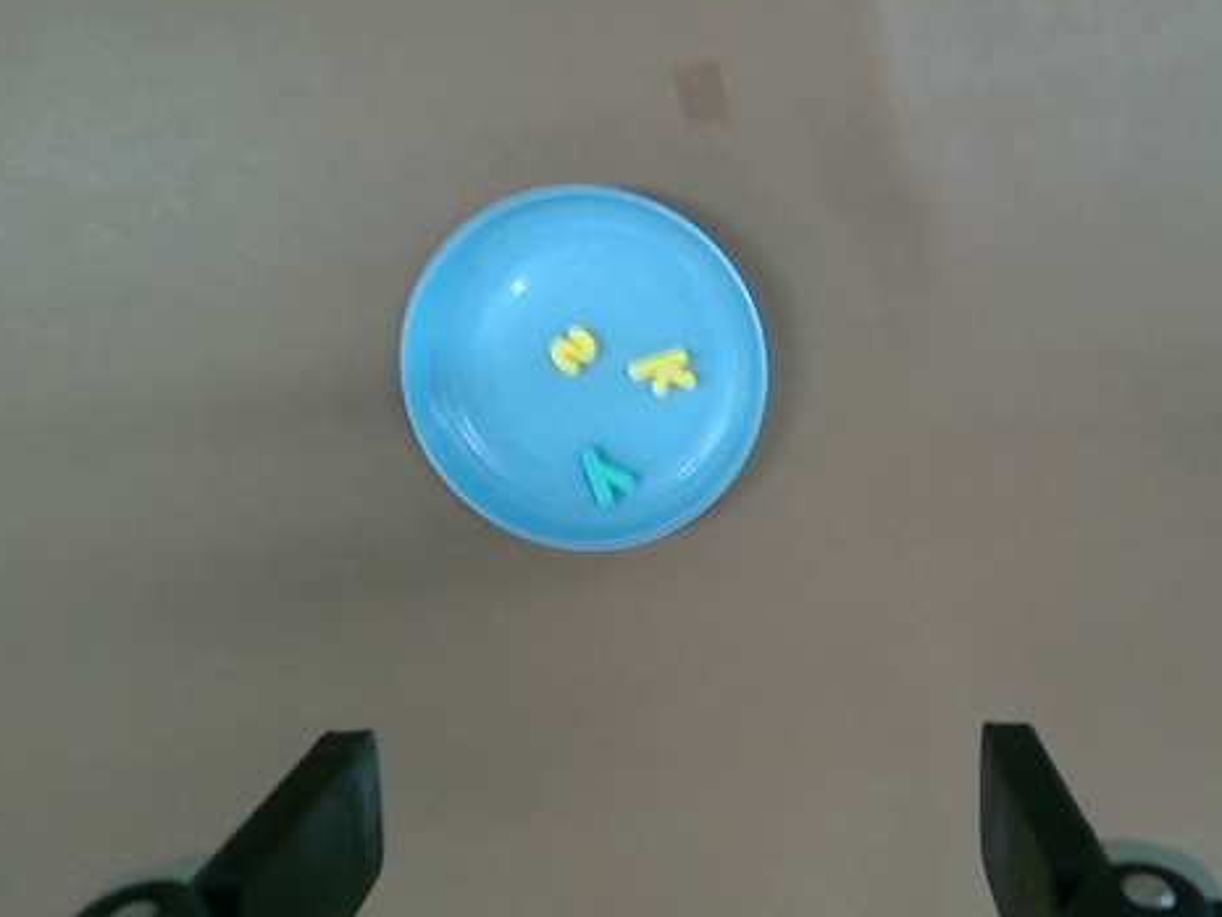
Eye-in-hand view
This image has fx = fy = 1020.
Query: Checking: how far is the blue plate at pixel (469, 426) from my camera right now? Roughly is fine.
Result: 57 centimetres
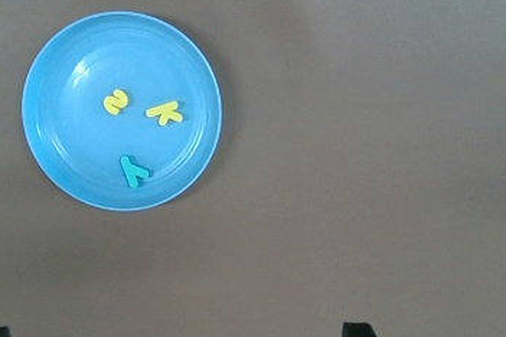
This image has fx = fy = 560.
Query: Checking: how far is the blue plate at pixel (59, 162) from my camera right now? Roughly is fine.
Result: 57 centimetres
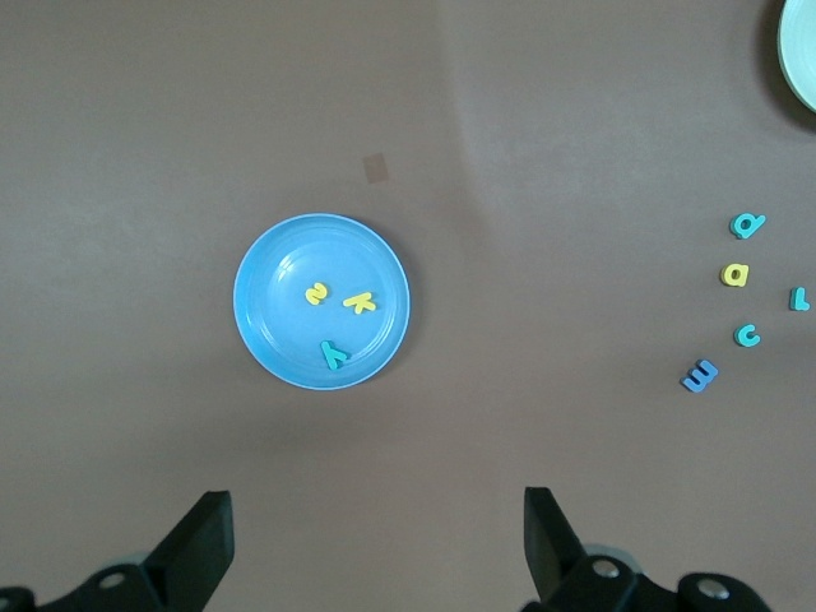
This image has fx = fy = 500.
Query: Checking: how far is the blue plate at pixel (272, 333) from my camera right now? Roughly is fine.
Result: 57 centimetres
